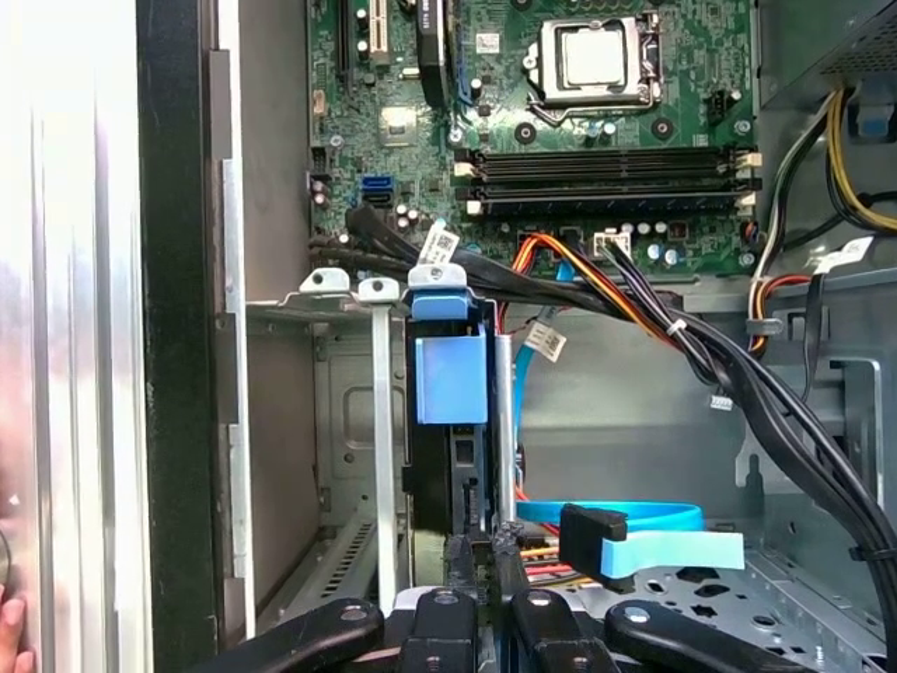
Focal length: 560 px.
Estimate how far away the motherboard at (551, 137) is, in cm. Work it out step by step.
True size ≈ 24.4 cm
Endpoints: (311, 137), (753, 137)
Size in pixels = 753 - 311 = 442 px
Depth = focal length * true size / size in pixels = 560 * 24.4 / 442 = 30.9 cm
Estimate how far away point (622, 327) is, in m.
0.32
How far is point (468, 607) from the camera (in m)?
0.11
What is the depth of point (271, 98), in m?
0.25
